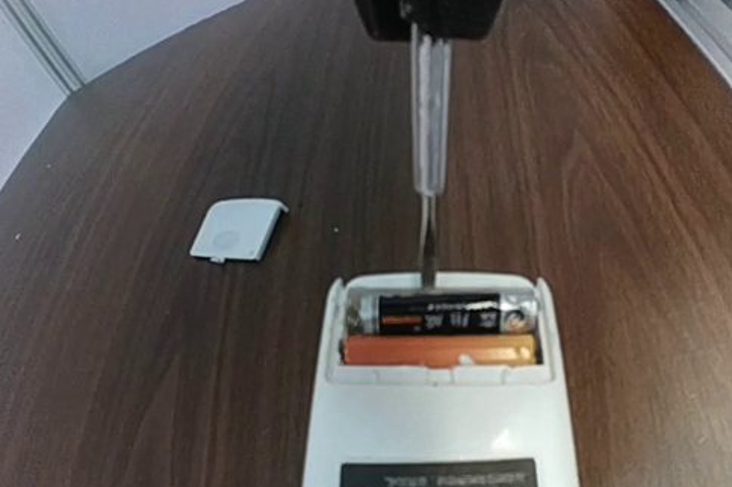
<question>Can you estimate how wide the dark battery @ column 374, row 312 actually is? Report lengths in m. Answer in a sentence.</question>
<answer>The real width of the dark battery @ column 374, row 312 is roughly 0.010 meters.</answer>
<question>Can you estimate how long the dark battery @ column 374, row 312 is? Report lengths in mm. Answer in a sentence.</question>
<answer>The object referred to as the dark battery @ column 374, row 312 is roughly 45 millimeters long.</answer>
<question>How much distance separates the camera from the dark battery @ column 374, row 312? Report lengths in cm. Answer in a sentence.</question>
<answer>Looking through the camera, the dark battery @ column 374, row 312 is about 12.0 centimeters away.</answer>
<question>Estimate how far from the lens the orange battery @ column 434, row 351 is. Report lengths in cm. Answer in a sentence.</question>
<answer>The range from the camera to the orange battery @ column 434, row 351 is 11.1 centimeters.</answer>
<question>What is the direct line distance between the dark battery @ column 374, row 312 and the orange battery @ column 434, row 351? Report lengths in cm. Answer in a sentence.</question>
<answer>From the dark battery @ column 374, row 312 to the orange battery @ column 434, row 351 it is 1.9 centimeters.</answer>
